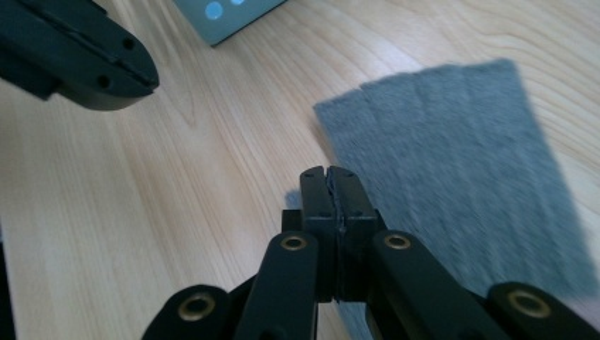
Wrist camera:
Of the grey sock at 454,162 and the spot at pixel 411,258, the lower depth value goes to the spot at pixel 411,258.
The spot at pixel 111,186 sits 16.8 cm from the camera.
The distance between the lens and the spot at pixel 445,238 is 12.6 cm.
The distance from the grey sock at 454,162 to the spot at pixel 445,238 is 3.4 cm.
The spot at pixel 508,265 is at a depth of 11.9 cm.
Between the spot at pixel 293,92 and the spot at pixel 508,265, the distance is 12.3 cm.
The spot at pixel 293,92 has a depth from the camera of 16.3 cm.
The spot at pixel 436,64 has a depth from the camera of 15.2 cm.
